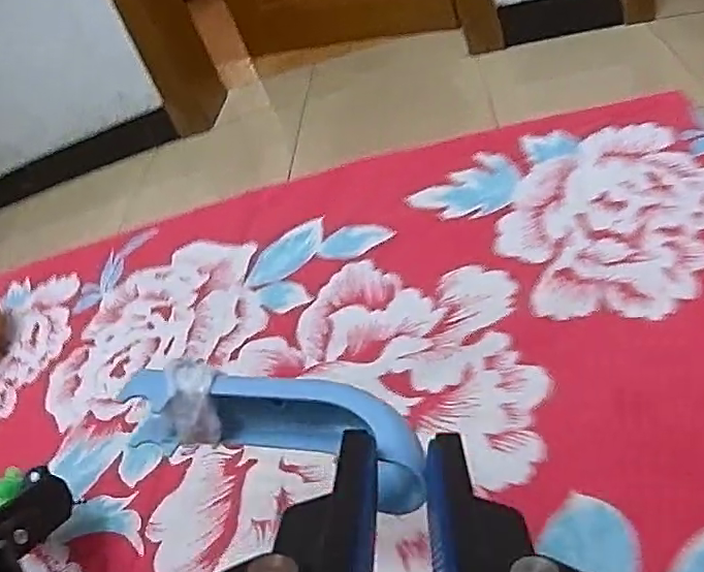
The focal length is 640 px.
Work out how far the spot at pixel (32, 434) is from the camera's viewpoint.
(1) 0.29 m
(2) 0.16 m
1
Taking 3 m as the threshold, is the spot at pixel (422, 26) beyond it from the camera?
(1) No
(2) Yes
1
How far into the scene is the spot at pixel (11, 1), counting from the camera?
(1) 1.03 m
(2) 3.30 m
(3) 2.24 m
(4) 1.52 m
4
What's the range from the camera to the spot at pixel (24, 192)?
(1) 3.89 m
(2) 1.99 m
2
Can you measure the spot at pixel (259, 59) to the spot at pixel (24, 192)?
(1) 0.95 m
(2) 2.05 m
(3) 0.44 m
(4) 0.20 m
1
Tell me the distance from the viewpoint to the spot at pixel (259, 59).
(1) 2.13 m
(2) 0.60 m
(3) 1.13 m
1
